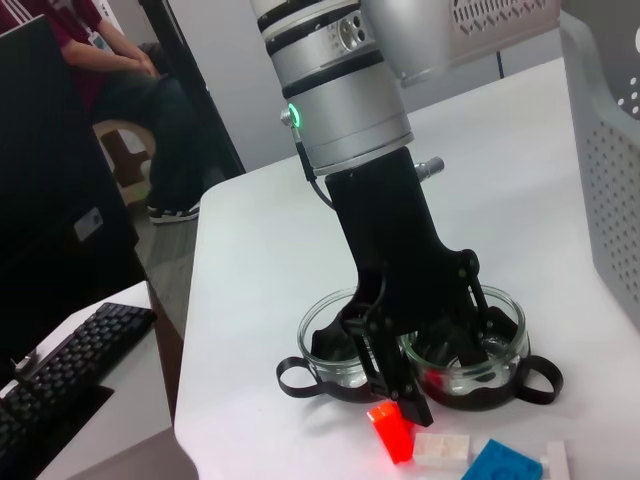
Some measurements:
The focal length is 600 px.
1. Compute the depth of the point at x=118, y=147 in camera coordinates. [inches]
99 in
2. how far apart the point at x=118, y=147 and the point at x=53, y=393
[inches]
75 in
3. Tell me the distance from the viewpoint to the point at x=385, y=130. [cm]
30 cm
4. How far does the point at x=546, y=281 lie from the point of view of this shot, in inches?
17 in
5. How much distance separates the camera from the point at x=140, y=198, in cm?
260 cm
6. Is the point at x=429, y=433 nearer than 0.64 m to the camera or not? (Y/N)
Y
